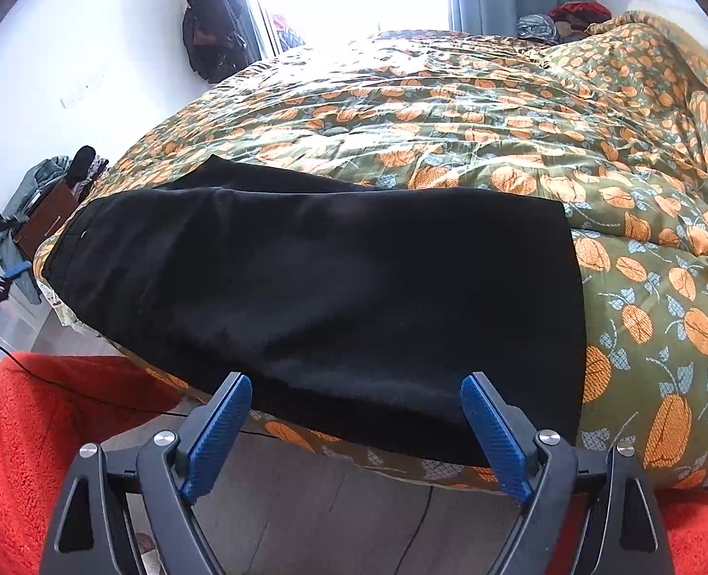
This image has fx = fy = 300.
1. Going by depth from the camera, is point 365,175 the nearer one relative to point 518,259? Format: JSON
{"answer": false}
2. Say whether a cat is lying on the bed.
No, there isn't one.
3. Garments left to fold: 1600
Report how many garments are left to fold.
There are 1600 garments left to fold.
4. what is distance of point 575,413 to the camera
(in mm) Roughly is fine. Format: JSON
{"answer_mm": 108}
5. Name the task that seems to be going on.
Folding a garment on a bed.
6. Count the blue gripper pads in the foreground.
There are two blue gripper pads.
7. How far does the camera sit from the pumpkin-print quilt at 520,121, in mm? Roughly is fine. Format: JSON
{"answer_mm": 340}
